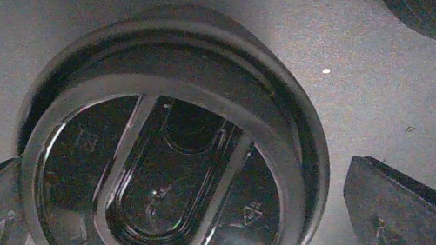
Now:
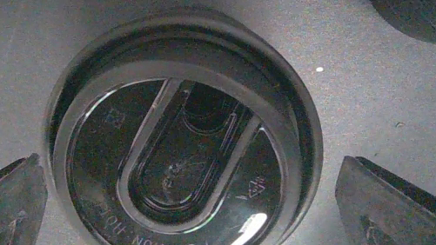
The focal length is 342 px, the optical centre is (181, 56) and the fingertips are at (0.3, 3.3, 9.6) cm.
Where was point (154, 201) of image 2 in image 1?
[137, 231]
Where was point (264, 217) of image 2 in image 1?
out of view
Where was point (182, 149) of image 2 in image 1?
[165, 172]
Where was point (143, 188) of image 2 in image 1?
[123, 216]
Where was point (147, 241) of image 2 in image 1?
out of view
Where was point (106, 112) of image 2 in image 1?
[76, 134]
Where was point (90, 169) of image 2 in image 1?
[61, 197]
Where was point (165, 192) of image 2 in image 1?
[149, 220]
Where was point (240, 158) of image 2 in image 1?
[232, 181]
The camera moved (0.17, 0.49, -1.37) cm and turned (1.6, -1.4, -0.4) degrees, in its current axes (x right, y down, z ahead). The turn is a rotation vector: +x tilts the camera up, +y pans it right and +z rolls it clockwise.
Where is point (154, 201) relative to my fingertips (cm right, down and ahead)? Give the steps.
Match in image 1: (137, 231)
Lens distortion: small
With the camera's turn undone = (137, 231) rotated by (-1.6, 1.4, 0.4) degrees = (144, 242)
Disparity in y = 242 - 201 = 41 px
Pixels from centre = 242 - 56 = 186 px
Depth = (focal length * move down - pixels from centre * move ahead) / disparity = (342 * 0.49 - 186 * (-1.37)) / 41 = (167.58 - (-254.82)) / 41 = 422.4 / 41 = 10.3 cm
Right of the camera = (x - centre x) * depth / focal length = (154 - 181) * 10.3 / 342 = -0.8 cm
Down from the camera = (y - centre y) * depth / focal length = (201 - 56) * 10.3 / 342 = 4.4 cm
Offset = (right, down, depth) - fingertips = (-0.8, 4.4, 10.3) - (0.3, 3.3, 9.6) = (-1.1, 1.1, 0.7) cm
Would the fingertips close on that exact spot? maybe
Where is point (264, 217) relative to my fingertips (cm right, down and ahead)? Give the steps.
Match in image 1: out of view, so can't triangulate
Depth ≈ 9.2 cm
Right of the camera = (x - centre x) * depth / focal length = (264 - 181) * 9.2 / 342 = 2.2 cm
Down from the camera = (y - centre y) * depth / focal length = (217 - 56) * 9.2 / 342 = 4.3 cm
Offset = (right, down, depth) - fingertips = (2.2, 4.3, 9.2) - (0.3, 3.3, 9.6) = (1.9, 1.0, -0.4) cm
Would the fingertips close on that exact spot? yes
